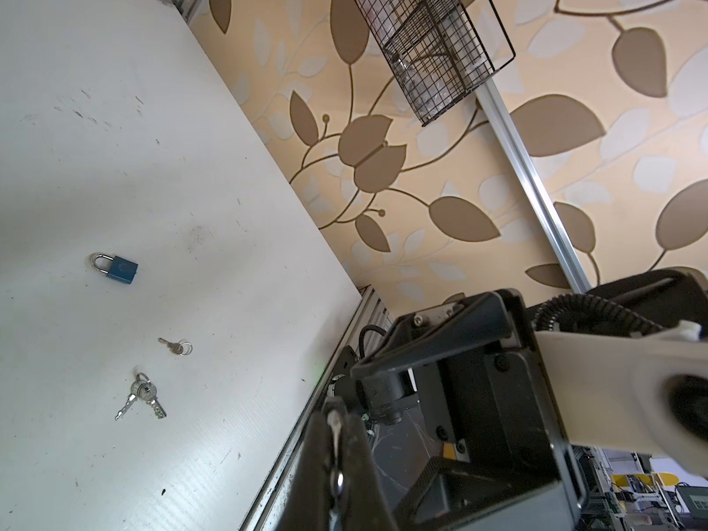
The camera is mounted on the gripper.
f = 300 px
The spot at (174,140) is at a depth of 45.8 cm.
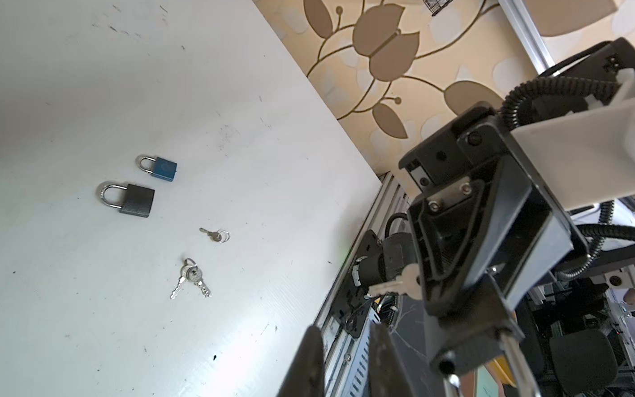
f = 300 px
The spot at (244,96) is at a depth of 54.3 cm.
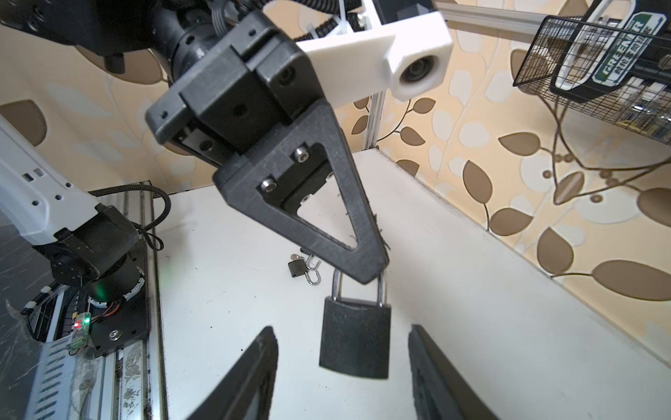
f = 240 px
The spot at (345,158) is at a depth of 11.0 cm.
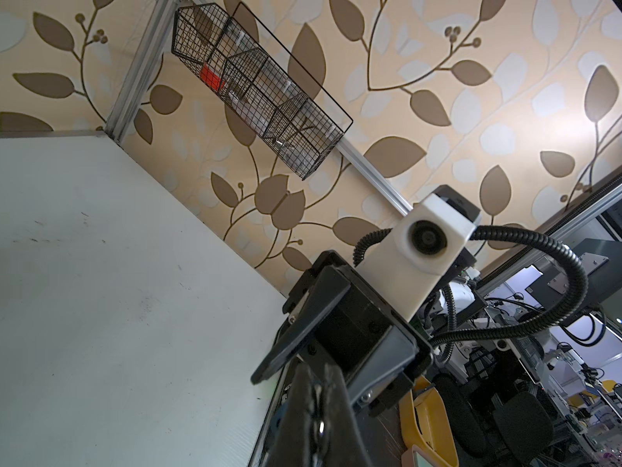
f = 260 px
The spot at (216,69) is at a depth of 56.1 cm.
